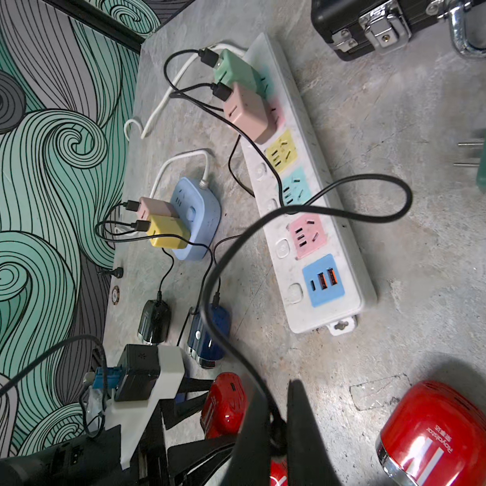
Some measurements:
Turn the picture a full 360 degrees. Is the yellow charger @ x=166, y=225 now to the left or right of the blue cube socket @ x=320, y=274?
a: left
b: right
a

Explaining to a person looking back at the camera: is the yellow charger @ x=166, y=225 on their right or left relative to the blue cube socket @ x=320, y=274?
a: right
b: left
a

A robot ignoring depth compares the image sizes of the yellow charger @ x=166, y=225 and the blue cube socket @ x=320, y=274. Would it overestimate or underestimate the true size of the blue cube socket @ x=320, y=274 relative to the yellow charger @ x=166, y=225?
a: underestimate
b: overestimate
b

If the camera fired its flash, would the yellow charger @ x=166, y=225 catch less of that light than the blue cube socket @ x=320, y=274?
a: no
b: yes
b

